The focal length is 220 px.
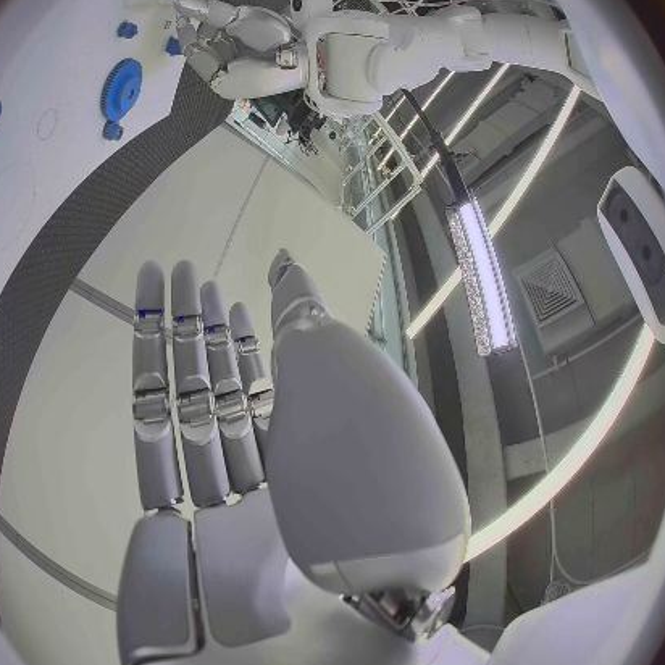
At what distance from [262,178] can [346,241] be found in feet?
1.927

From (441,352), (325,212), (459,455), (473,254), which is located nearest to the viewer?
(473,254)

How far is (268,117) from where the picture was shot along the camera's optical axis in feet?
4.904

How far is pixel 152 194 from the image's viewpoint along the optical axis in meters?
0.806

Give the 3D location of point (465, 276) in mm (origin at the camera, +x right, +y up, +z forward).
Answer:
(390, 133, 575)

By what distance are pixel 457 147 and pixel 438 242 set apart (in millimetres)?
1781

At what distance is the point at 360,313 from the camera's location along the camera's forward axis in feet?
4.760

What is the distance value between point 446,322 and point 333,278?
1.551 metres

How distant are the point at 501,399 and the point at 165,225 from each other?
8.553 ft

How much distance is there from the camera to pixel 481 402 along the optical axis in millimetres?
1723

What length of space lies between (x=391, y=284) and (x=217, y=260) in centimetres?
210.9

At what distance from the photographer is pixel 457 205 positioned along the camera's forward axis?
0.596 m

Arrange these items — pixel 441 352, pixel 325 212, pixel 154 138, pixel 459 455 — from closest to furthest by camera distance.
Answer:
pixel 154 138 < pixel 325 212 < pixel 459 455 < pixel 441 352

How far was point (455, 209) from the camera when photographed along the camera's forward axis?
1.968 ft

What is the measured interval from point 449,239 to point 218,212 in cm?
242.2

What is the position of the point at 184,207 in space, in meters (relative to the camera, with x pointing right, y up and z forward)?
(-0.745, 0.541, 0.905)

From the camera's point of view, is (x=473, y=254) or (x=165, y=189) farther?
(x=165, y=189)

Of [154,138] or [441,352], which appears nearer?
[154,138]

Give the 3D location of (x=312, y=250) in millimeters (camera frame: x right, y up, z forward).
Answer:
(-113, 386, 1258)

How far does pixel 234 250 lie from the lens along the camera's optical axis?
3.517 ft

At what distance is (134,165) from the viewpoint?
0.220 meters

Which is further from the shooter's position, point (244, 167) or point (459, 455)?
point (459, 455)

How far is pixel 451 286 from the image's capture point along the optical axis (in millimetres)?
1628
